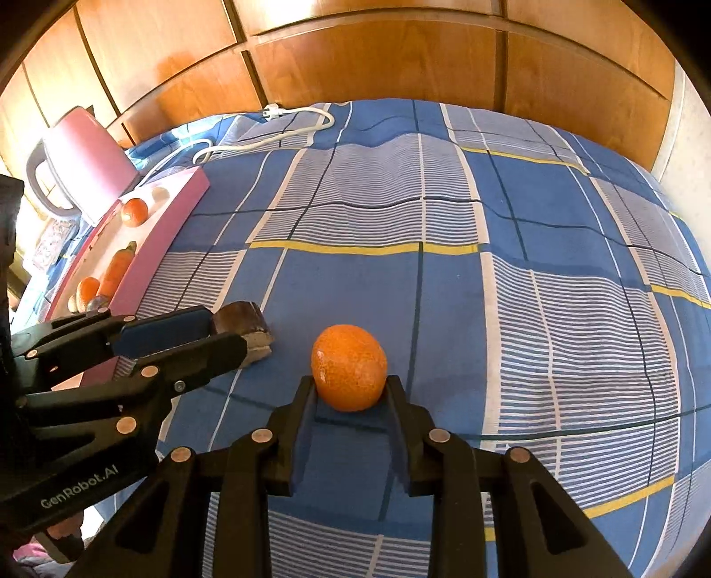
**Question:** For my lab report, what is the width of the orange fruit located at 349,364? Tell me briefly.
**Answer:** Just about 3.2cm.

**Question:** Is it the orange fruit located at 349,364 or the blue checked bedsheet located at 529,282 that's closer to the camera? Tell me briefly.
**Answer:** The closer one is the orange fruit.

